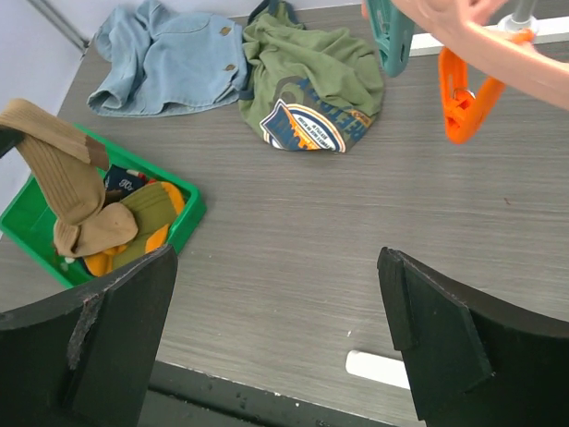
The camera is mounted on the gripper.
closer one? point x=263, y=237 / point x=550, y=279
point x=550, y=279

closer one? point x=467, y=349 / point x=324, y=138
point x=467, y=349

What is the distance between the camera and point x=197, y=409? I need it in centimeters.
51.6

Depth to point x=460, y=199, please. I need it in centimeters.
51.1

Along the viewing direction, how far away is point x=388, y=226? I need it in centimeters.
52.7

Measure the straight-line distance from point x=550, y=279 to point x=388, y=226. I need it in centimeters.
20.6

